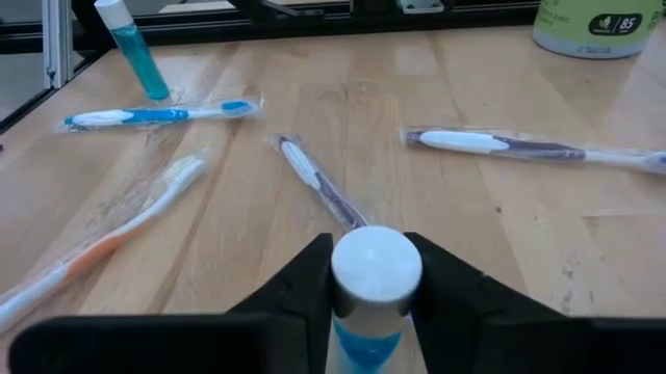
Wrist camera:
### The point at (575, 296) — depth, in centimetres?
16.3cm.

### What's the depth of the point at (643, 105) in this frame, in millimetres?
271mm.

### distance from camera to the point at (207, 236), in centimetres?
20.6cm.

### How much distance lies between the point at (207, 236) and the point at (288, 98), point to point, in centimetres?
16.6cm.

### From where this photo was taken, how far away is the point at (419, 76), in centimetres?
33.4cm.

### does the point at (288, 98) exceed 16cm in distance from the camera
Yes.

